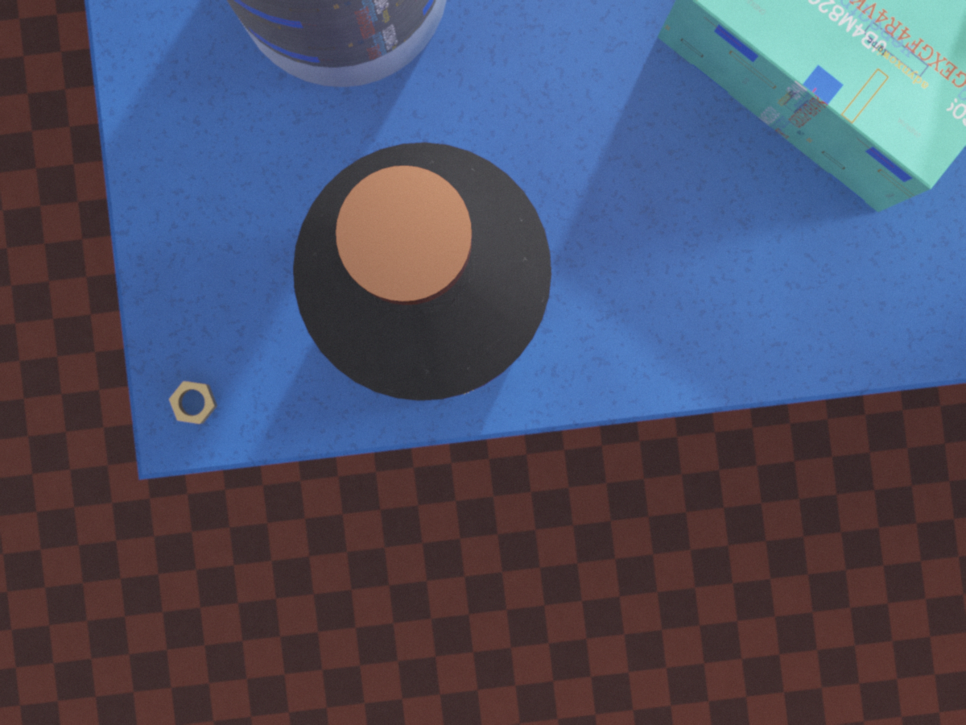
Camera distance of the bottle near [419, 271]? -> The camera's distance to the bottle near [419, 271] comes out to 35 cm.
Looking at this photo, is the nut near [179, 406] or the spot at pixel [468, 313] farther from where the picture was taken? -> Comparing how far the nut near [179, 406] and the spot at pixel [468, 313] are from the camera, the farther is the nut near [179, 406].
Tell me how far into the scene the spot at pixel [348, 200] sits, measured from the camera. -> From the viewpoint of this photo, the spot at pixel [348, 200] is 35 cm away.
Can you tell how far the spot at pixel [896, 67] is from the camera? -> The scene depth at the spot at pixel [896, 67] is 58 cm.
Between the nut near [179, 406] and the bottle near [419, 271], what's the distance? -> The nut near [179, 406] and the bottle near [419, 271] sit about 31 cm from each other.
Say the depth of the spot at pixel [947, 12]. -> Looking through the camera, the spot at pixel [947, 12] is about 58 cm away.
